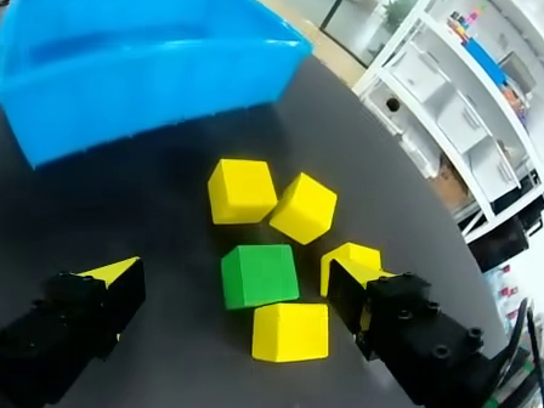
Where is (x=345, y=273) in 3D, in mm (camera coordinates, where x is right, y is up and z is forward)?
(29, -28, 96)

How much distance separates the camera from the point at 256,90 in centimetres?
19.5

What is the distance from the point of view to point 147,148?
15.0cm

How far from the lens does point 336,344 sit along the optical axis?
0.146m

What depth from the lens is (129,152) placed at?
0.143 metres

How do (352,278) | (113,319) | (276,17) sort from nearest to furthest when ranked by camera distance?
(113,319) < (352,278) < (276,17)

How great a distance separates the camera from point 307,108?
0.820ft

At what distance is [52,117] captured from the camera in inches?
3.50

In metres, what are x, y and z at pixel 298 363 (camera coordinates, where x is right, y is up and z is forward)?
(0.017, -0.095, 0.130)

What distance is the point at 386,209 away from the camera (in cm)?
23.0

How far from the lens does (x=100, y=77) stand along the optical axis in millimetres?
91

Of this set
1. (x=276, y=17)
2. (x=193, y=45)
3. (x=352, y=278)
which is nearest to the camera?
(x=352, y=278)

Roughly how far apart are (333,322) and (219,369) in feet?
0.255

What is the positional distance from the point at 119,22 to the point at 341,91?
28.4 cm

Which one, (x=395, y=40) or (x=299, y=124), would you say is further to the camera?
(x=395, y=40)

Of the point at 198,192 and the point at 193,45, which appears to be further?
the point at 198,192

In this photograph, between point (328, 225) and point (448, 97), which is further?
point (448, 97)

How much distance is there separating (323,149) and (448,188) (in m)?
1.499

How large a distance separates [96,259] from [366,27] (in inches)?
135.41

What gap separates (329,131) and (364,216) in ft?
0.305

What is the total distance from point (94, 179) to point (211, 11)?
237mm

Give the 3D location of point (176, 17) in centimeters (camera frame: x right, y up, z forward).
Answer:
(-10.7, 21.4, 22.4)

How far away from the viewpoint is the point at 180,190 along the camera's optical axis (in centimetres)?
14.9
